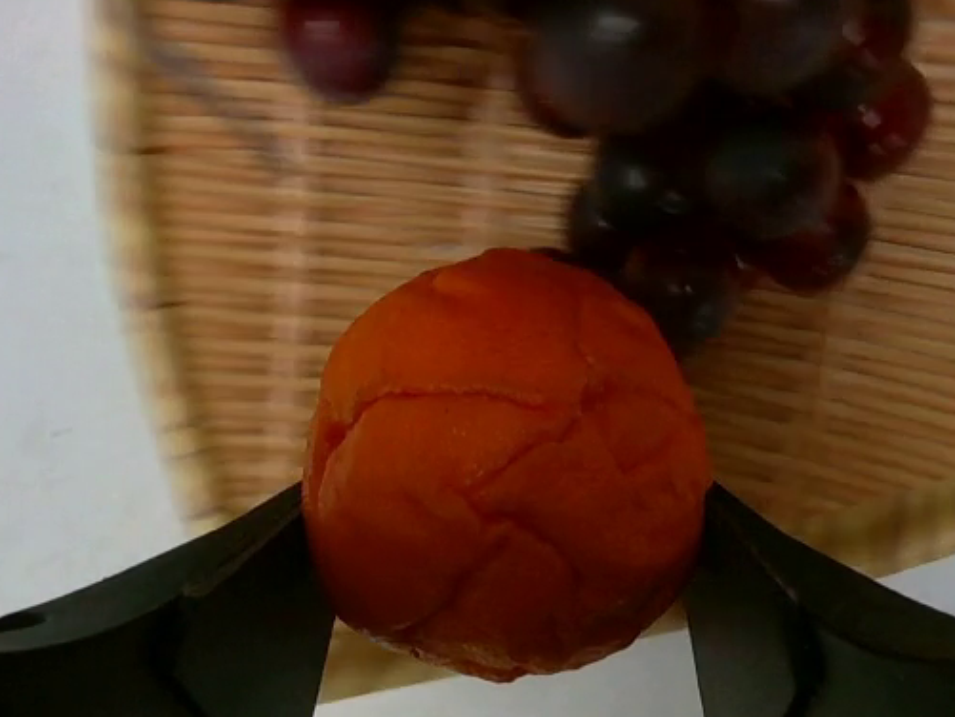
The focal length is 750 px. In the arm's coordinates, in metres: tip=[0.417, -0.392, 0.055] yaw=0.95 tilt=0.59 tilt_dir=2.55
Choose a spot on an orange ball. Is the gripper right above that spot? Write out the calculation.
Orange ball: pixel (507, 475)
Spot straight below the gripper: (511, 489)
Error right in the image ≈ 0.003 m
Error up in the image ≈ 0.023 m
Image right, in the arm's axes = (cos(yaw), sin(yaw)) = (cos(0.95), sin(0.95)) = (0.582, 0.813)
Image up, in the arm's axes = (-sin(yaw), cos(yaw)) = (-0.813, 0.582)
Move = error right * image right + error up * image up = 0.003 * (0.582, 0.813) + 0.023 * (-0.813, 0.582) = (-0.017, 0.016) m
Goal = tip + move = (0.417, -0.392) + (-0.017, 0.016) = (0.400, -0.376) m
Length of the move = sqrt((-0.017)^2 + 0.016^2) = 0.023 m
Lined up (within 0.02 m)? 0.023 >= 0.02, so no
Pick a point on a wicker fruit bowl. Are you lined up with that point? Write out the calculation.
Wicker fruit bowl: pixel (927, 412)
Spot straight below the gripper: (511, 489)
Error right in the image ≈ 0.081 m
Error up in the image ≈ 0.016 m
Image right, in the arm's axes = (cos(yaw), sin(yaw)) = (cos(0.95), sin(0.95)) = (0.582, 0.813)
Image up, in the arm's axes = (-sin(yaw), cos(yaw)) = (-0.813, 0.582)
Move = error right * image right + error up * image up = 0.081 * (0.582, 0.813) + 0.016 * (-0.813, 0.582) = (0.034, 0.075) m
Goal = tip + move = (0.417, -0.392) + (0.034, 0.075) = (0.451, -0.317) m
Length of the move = sqrt(0.034^2 + 0.075^2) = 0.082 m
Lined up (within 0.02 m)? 0.082 >= 0.02, so no
